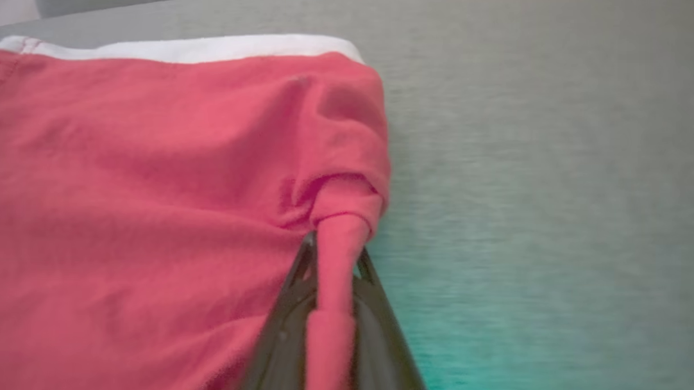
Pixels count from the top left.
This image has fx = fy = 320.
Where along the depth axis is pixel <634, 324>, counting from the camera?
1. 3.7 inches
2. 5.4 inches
1.
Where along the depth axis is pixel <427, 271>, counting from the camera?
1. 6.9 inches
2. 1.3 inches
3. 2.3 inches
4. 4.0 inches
4.
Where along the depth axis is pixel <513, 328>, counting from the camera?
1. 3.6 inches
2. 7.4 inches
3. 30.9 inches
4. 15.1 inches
1.
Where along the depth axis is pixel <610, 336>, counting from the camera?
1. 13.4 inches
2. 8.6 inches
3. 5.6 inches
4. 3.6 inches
4.
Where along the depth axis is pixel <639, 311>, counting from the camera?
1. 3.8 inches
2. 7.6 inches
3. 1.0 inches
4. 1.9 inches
1.
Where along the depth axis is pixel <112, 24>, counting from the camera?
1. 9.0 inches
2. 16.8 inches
1.
